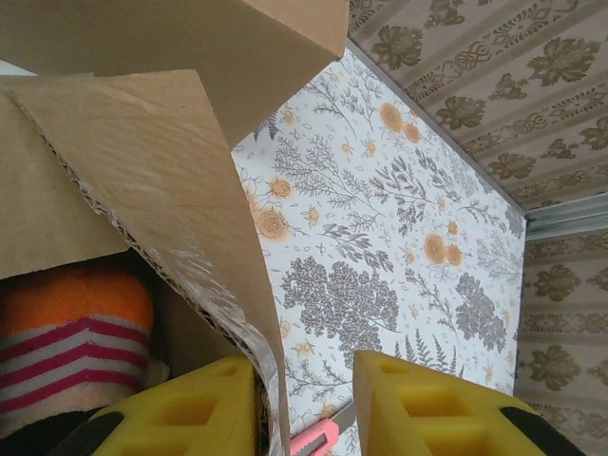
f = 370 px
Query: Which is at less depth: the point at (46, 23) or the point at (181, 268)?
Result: point at (181, 268)
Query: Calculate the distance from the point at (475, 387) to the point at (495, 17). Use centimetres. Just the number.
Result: 48.2
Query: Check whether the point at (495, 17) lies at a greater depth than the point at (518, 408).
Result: Yep
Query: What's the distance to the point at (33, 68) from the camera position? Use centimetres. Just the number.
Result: 26.0
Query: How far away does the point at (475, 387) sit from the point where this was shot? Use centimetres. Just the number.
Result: 7.3
